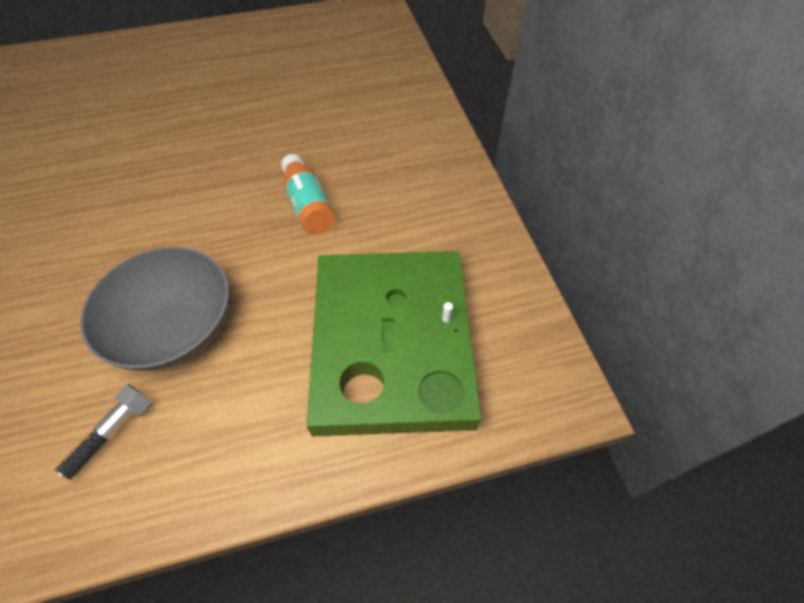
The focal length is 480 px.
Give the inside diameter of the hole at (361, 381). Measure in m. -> 0.046
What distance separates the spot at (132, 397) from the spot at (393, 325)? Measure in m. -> 0.273
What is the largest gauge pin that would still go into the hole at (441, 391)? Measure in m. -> 0.045
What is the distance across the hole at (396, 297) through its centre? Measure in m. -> 0.023
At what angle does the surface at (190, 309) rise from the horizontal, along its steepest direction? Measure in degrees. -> 2
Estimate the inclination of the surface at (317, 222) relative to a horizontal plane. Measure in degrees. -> 90
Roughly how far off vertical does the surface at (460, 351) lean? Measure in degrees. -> 90
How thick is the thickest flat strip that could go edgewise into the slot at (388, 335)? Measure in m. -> 0.014
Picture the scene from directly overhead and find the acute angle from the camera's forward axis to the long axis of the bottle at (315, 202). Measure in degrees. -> 23
